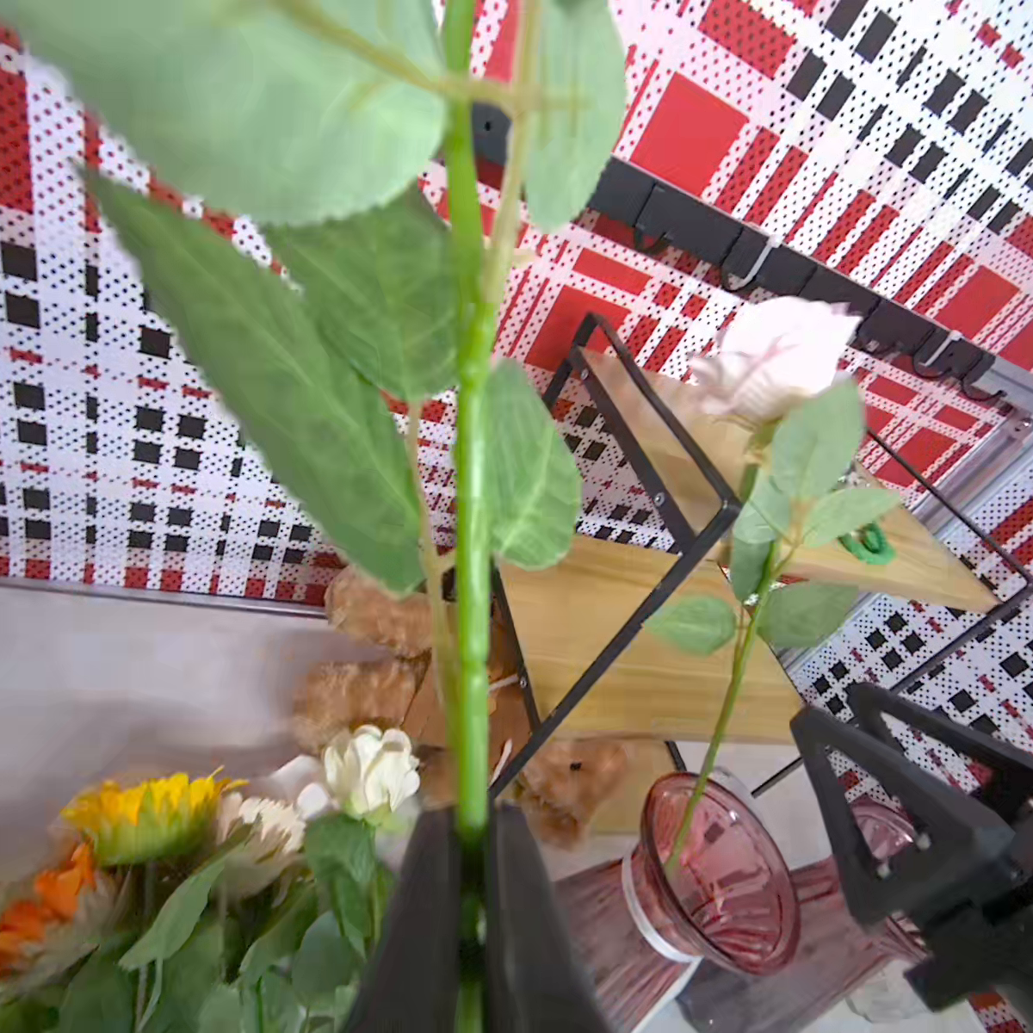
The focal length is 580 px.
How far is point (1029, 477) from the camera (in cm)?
66.6
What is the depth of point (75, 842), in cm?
32.6
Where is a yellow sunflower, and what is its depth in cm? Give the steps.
Pixel: (140, 823)
Endpoints: (150, 780), (159, 858)
Apparent size = √((159 - 150)² + (858 - 780)²) = 79 px
True size ≈ 4.3 cm
Depth = focal length · true size / apparent size = 580 · 4.3 / 79 = 31.6 cm
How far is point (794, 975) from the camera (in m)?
0.409
